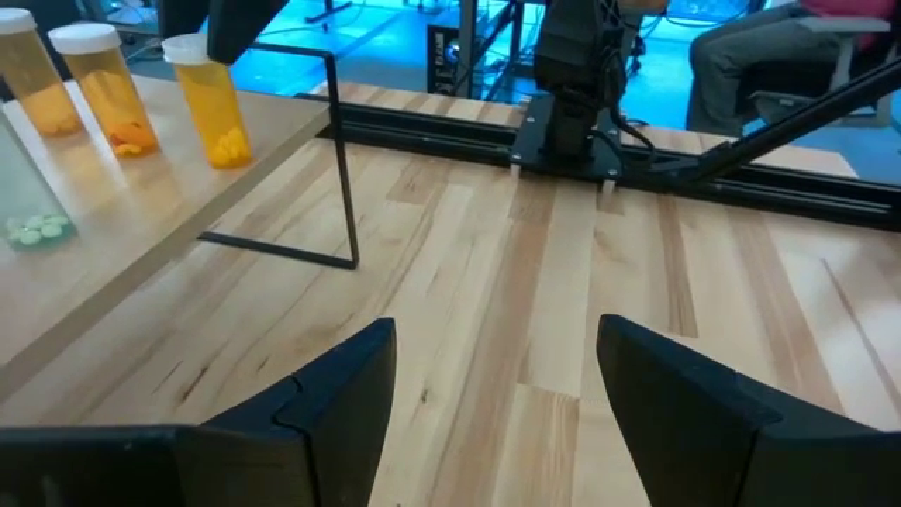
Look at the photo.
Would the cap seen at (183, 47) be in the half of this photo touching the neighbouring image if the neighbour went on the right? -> no
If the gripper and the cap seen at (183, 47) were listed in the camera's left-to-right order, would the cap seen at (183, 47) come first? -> yes
